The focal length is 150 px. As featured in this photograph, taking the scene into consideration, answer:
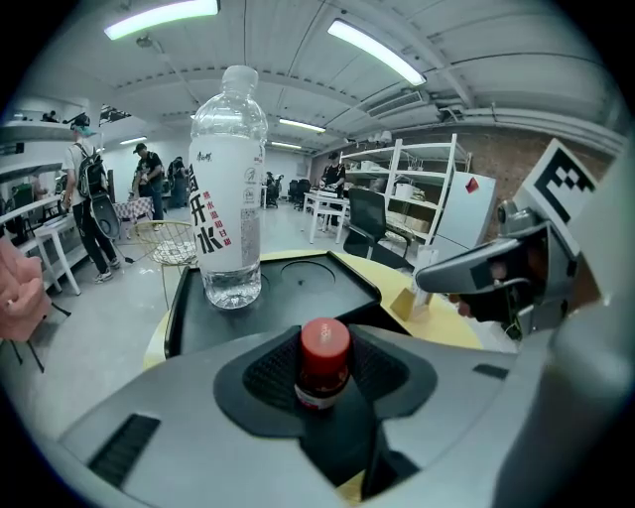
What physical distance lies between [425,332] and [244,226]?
0.336 metres

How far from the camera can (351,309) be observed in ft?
0.573

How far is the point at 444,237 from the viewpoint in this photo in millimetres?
1610

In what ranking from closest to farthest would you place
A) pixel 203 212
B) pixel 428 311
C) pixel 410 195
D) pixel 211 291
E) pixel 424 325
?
1. pixel 203 212
2. pixel 211 291
3. pixel 424 325
4. pixel 428 311
5. pixel 410 195

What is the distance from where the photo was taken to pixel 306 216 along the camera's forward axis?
446.9 centimetres

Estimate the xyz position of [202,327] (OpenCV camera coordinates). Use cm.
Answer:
(-11.0, 7.1, 11.0)

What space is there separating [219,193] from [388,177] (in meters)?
3.346

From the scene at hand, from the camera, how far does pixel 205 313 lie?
0.126 meters

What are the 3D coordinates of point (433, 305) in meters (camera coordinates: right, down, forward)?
(0.277, 0.130, 0.307)

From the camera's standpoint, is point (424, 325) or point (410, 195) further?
point (410, 195)

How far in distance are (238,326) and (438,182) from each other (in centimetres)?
277.8

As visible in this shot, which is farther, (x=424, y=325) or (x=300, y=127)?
(x=300, y=127)

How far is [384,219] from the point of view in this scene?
1518 millimetres

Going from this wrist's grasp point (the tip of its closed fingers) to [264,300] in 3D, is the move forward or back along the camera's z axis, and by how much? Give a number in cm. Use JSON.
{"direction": "forward", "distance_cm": 5.2}

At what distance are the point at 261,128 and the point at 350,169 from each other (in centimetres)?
391.9

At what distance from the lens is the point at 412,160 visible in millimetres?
2325

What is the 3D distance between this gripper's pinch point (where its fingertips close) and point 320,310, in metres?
0.058

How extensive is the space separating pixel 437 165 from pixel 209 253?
10.628 ft

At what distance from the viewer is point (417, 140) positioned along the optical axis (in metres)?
2.236

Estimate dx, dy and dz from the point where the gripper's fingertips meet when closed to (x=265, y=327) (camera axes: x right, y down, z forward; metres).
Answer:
(-0.061, 0.019, 0.020)

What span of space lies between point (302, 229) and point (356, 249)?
2.034 m

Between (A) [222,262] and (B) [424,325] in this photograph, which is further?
(B) [424,325]

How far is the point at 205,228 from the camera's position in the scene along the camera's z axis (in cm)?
10.0

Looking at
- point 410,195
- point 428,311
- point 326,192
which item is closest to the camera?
point 428,311

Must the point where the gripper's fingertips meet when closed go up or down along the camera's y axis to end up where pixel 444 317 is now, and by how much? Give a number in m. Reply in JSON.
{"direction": "down", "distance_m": 0.094}

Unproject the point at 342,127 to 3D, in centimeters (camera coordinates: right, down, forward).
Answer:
(65.8, -367.7, 362.8)

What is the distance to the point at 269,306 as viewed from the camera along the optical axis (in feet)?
0.513
